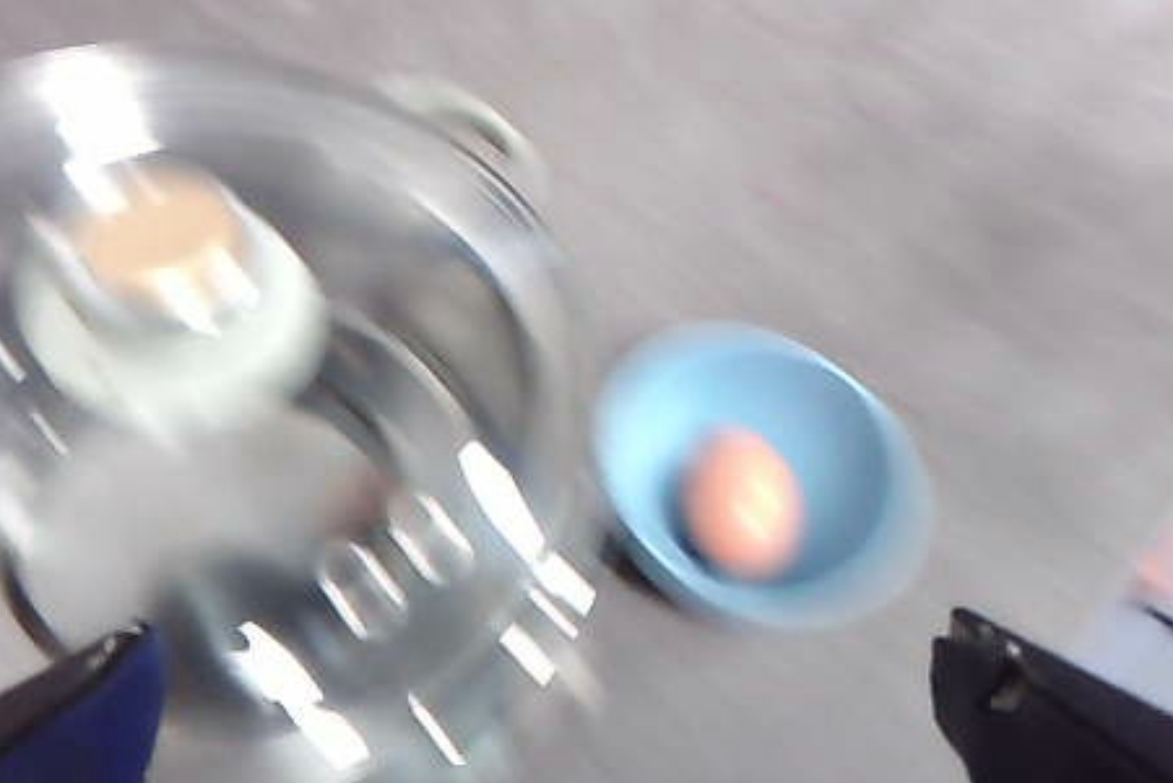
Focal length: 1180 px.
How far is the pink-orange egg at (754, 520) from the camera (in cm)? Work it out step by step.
Actual span ≈ 5.5 cm
Edge pixels: (692, 458), (791, 557)
Span in the image = sqrt((791 - 692)^2 + (557 - 458)^2) = 140 px
Depth = focal length * actual span / span in the image = 1180 * 5.5 / 140 = 46.4 cm
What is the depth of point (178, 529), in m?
0.425
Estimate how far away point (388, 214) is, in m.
0.400
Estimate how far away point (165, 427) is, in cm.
30.7
